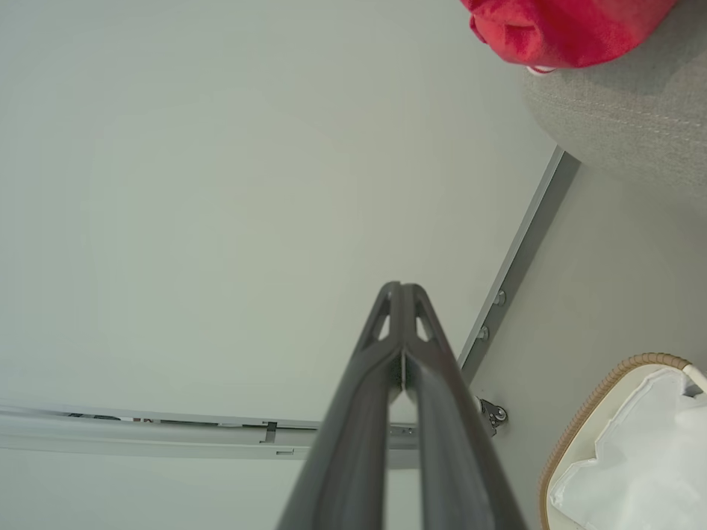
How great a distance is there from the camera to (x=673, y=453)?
36.4cm

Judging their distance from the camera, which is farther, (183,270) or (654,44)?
(183,270)

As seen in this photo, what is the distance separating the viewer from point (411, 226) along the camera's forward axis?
68.4 centimetres

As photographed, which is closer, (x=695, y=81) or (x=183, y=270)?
(x=695, y=81)

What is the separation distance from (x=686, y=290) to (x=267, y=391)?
0.802 meters

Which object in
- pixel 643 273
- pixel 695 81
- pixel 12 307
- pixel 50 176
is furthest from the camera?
pixel 12 307

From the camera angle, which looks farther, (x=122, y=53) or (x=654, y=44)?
(x=122, y=53)

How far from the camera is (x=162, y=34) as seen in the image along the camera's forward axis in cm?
52.1

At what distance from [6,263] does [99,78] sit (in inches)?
14.52

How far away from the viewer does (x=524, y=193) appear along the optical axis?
0.664 metres

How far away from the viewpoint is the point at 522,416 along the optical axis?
70.7cm

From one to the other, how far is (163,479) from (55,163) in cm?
57.9

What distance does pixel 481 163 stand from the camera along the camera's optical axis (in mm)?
631

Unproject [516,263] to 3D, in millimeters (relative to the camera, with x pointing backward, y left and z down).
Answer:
(-809, -376, -4)

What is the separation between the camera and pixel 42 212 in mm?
619

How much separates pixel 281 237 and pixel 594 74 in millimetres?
548

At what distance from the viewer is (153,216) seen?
64.0cm

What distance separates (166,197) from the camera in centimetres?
62.8

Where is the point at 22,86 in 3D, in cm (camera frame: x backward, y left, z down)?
(-53.2, 46.5, -25.1)

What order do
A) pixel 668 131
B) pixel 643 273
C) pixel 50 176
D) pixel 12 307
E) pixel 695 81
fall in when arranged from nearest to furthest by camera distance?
pixel 695 81 < pixel 668 131 < pixel 643 273 < pixel 50 176 < pixel 12 307

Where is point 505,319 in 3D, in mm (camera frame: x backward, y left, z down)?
(-824, -353, 127)

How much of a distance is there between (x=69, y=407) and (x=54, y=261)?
1.210ft

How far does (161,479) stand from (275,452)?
211mm
